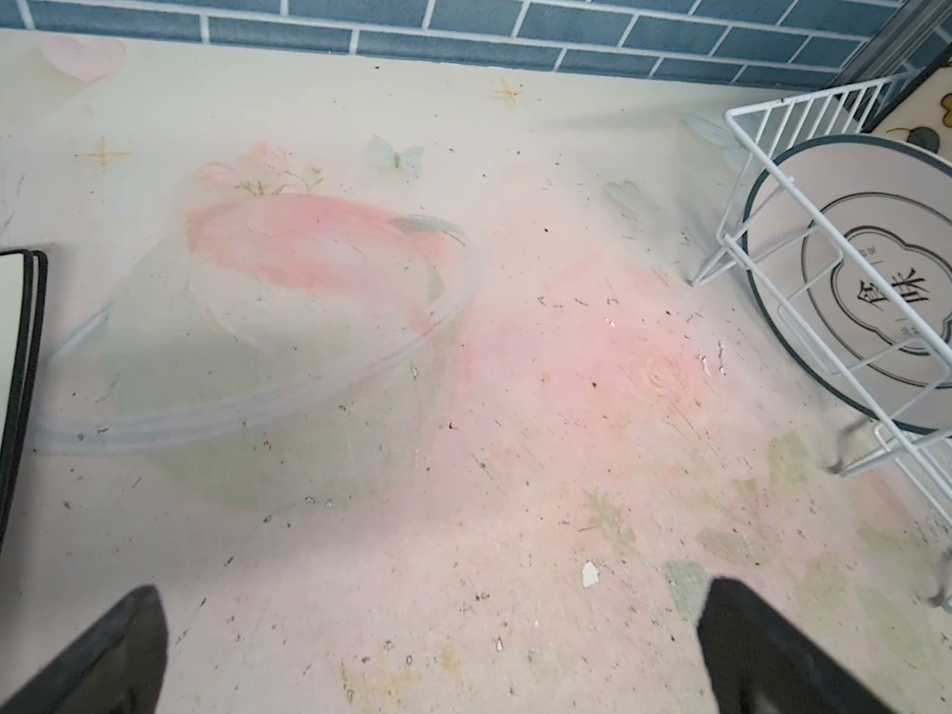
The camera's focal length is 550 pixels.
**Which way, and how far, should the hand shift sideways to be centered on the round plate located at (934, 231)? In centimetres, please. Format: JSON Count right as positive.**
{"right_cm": 27.0}

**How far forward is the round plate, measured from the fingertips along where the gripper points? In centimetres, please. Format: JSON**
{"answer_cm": 20.8}

